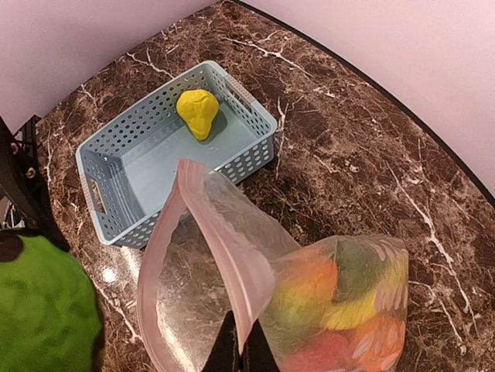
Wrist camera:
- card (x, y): Not in the image
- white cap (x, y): White cap not visible
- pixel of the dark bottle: Not in view
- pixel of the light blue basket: (108, 147)
